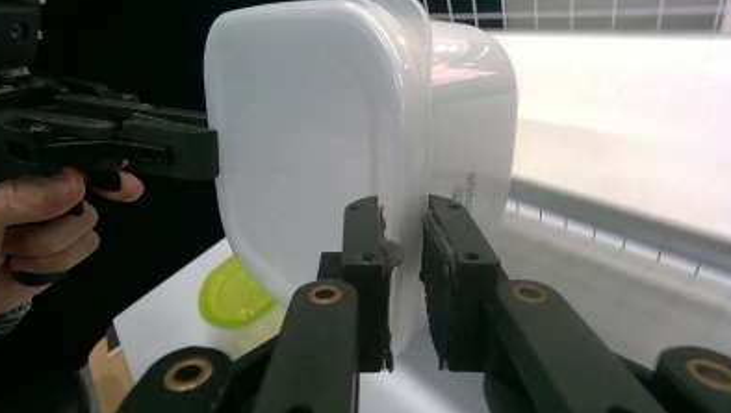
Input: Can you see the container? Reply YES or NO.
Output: YES
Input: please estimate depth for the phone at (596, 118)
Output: I don't see a phone.
